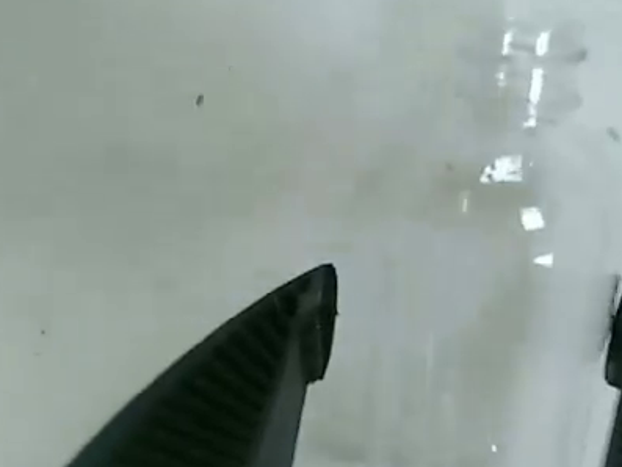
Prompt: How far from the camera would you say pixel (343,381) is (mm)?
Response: About 171 millimeters

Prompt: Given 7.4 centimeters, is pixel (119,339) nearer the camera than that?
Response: No

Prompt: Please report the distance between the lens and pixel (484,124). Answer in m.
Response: About 0.145 meters

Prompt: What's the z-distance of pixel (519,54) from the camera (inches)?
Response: About 5.4 inches

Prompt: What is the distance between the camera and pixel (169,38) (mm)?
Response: About 145 millimeters

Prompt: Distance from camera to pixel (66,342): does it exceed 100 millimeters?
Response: Yes

